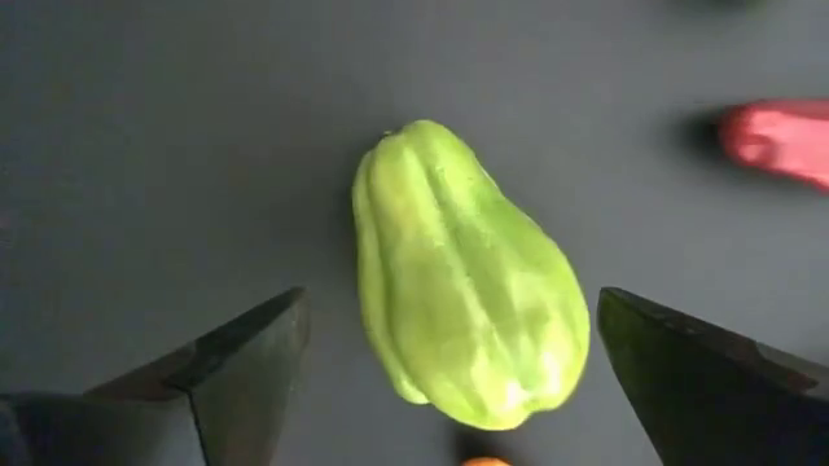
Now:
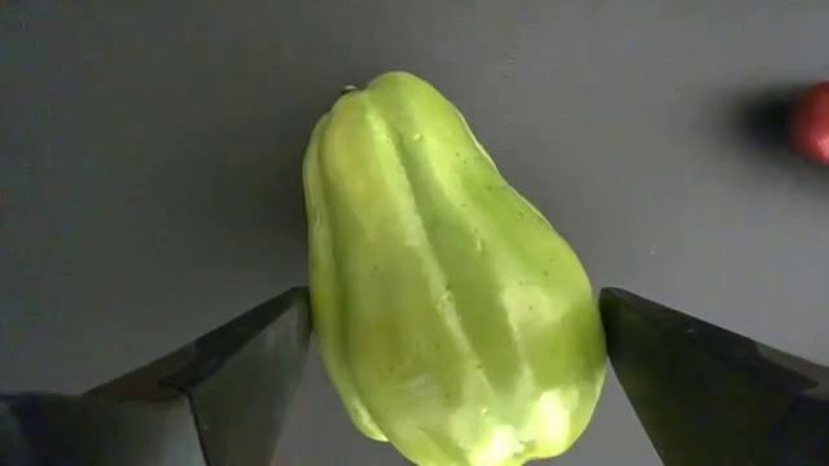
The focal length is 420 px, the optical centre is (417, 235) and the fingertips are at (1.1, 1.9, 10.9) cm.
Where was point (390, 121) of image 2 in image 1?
[420, 156]
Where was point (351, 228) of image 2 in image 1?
[393, 234]
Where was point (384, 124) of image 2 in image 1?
[415, 159]
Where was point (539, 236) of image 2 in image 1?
[530, 235]
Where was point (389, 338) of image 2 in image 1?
[425, 313]
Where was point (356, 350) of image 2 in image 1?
[399, 323]
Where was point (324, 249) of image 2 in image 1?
[372, 249]
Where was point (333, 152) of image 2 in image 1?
[378, 178]
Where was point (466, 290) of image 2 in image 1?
[480, 276]
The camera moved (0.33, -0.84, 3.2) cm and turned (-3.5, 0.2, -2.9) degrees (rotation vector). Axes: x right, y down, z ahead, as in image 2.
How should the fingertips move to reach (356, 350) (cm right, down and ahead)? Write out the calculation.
Same point in image 1: (399, 323)
Lens distortion: small
Without the rotation = (399, 323) rotated by (3.5, -0.2, 2.9) degrees = (394, 296)
Parallax in y = 296 - 350 = -54 px
Pixels from centre = 296 - 235 = 61 px
Depth = (focal length * move down - pixels from centre * move ahead) / parallax = (420 * (-0.84) - 61 * 3.2) / (-54) = (-352.8 - 195.2) / (-54) = -548 / (-54) = 10.1 cm
Right of the camera = (x - centre x) * depth / focal length = (356 - 417) * 10.1 / 420 = -1.5 cm
Down from the camera = (y - centre y) * depth / focal length = (350 - 235) * 10.1 / 420 = 2.8 cm
From the fingertips = (right, down, depth) - fingertips = (-1.5, 2.8, 10.1) - (1.1, 1.9, 10.9) = (-2.6, 0.9, -0.8) cm
Between the fingers? maybe
